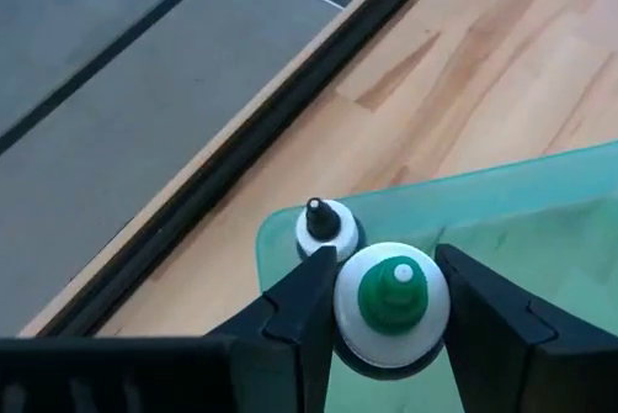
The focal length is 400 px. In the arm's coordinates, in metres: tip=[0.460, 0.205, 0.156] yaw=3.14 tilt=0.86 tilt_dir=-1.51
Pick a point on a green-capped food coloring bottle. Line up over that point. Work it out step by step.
Green-capped food coloring bottle: at (390, 296)
Going straight down, the gripper lands at: (390, 265)
Offset right in the picture ~ 0.000 m
Offset up in the picture ~ -0.015 m
Picture right, in the arm's axes = (cos(yaw), sin(yaw)) = (cos(3.14), sin(3.14)) = (-1.000, 0.002)
Picture up, in the arm's axes = (-sin(yaw), cos(yaw)) = (-0.002, -1.000)
Move = offset right * picture right + offset up * picture up = 0.000 * (-1.000, 0.002) + (-0.015) * (-0.002, -1.000) = (0.000, 0.015) m
Goal = tip + move = (0.460, 0.205) + (0.000, 0.015) = (0.460, 0.220) m
Distance to move = sqrt(0.000**2 + 0.015**2) = 0.015 m
Lined up before the move (within 0.02 m)? 0.015 < 0.02, so yes
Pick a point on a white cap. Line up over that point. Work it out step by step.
White cap: at (347, 228)
Going straight down, the gripper lands at: (390, 265)
Offset right in the picture ~ -0.017 m
Offset up in the picture ~ 0.037 m
Picture right, in the arm's axes = (cos(yaw), sin(yaw)) = (cos(3.14), sin(3.14)) = (-1.000, 0.002)
Picture up, in the arm's axes = (-sin(yaw), cos(yaw)) = (-0.002, -1.000)
Move = offset right * picture right + offset up * picture up = -0.017 * (-1.000, 0.002) + 0.037 * (-0.002, -1.000) = (0.017, -0.037) m
Goal = tip + move = (0.460, 0.205) + (0.017, -0.037) = (0.477, 0.168) m
Distance to move = sqrt(0.017**2 + (-0.037)**2) = 0.041 m
Lined up before the move (within 0.02 m)? 0.041 >= 0.02, so no
